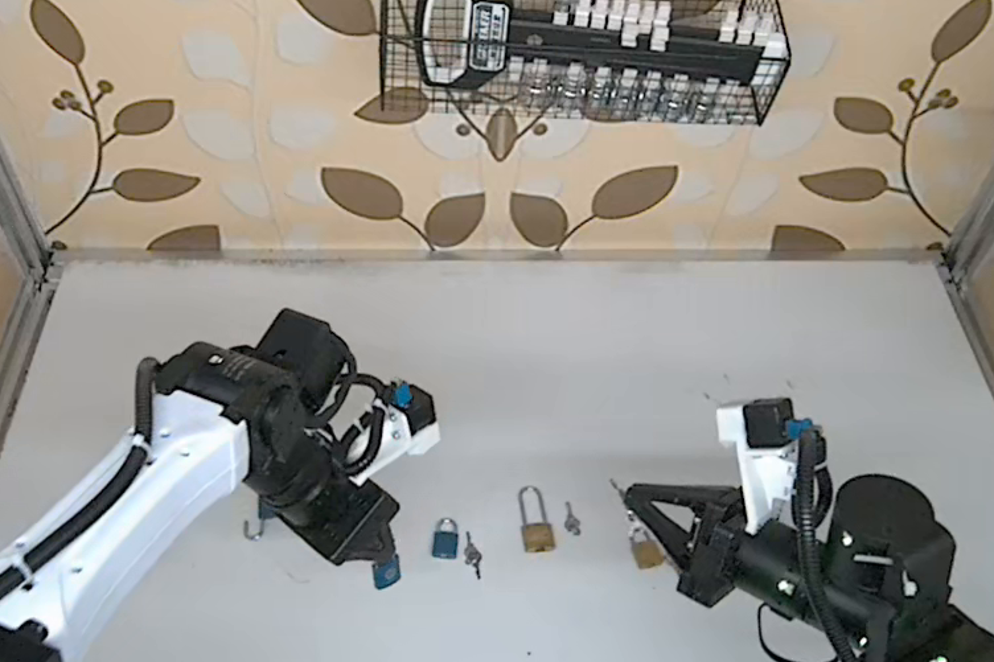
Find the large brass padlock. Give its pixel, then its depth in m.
(538, 535), 0.973 m
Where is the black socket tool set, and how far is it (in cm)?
(592, 54), 85.4 cm
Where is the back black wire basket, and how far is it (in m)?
(670, 11), 0.830 m
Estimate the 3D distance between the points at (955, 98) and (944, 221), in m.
0.195
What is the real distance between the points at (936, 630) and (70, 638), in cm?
52.7
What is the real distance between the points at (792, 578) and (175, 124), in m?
0.822
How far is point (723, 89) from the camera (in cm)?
87.8
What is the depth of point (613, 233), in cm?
124.6
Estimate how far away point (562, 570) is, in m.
0.965
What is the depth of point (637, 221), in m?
1.235
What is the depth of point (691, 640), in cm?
89.0
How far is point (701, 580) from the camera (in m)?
0.680
